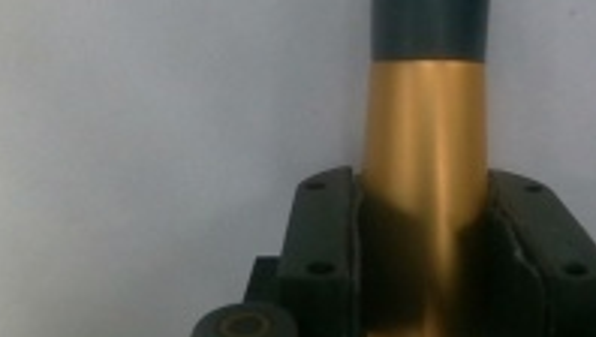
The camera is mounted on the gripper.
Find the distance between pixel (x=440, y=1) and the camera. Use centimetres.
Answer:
7.9cm or so.
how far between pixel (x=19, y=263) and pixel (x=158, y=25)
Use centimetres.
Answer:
About 4.8cm, straight-line.
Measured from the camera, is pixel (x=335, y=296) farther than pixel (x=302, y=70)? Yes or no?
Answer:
no
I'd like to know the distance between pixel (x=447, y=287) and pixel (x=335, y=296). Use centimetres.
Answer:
Just about 2.0cm.
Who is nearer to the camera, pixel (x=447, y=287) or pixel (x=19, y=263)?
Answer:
I'd say pixel (x=447, y=287).
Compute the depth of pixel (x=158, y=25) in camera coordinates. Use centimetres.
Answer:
Depth: 10.9cm.
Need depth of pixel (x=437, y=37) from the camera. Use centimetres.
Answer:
Roughly 7.9cm.
